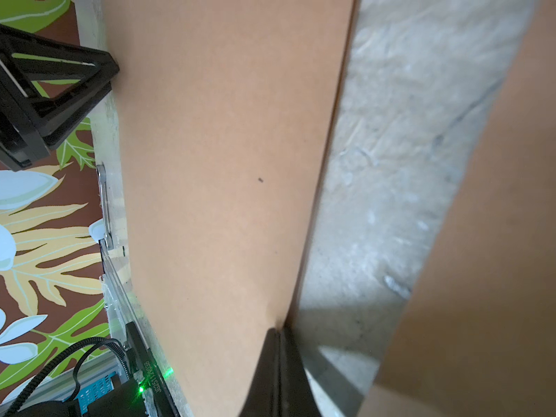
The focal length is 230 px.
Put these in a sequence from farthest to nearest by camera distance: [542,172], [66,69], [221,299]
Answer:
[66,69] > [221,299] > [542,172]

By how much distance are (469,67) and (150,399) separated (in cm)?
38.4

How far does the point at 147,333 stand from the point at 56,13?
43.6 cm

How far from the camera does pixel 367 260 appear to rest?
6.8 centimetres

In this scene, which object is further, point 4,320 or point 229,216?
point 4,320

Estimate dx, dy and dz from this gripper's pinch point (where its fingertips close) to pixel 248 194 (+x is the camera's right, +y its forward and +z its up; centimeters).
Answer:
(-1.3, 0.3, 5.6)

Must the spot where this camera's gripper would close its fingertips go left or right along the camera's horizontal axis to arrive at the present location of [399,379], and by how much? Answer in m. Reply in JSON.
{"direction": "right", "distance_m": 0.033}

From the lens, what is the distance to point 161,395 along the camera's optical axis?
27.9cm

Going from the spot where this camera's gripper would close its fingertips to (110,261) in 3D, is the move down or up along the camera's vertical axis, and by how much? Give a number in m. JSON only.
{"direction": "down", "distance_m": 0.038}

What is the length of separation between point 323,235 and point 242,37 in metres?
0.07

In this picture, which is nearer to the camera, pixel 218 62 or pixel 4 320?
pixel 218 62

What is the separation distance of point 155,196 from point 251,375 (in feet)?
0.45

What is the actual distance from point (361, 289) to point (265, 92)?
68 mm

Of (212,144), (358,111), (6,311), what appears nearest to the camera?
(358,111)

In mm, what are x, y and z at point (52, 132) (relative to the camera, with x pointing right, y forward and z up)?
(-168, 174, 53)

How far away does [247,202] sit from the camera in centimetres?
10.0

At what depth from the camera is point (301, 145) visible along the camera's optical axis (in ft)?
0.25

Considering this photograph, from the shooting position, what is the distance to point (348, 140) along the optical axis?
0.07 metres

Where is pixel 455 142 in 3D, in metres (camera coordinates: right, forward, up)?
(0.037, 0.049, 0.013)

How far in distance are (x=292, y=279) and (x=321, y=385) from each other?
3.9cm

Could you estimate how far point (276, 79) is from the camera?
7.7cm

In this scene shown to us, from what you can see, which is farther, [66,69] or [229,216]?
[66,69]

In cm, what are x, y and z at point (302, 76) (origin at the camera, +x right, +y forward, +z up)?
(0.7, 7.0, 3.7)

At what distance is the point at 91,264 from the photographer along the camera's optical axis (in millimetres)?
486

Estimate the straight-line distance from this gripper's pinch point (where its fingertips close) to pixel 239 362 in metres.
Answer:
0.05

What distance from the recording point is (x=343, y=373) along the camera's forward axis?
8.0 cm

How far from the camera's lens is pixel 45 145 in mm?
177
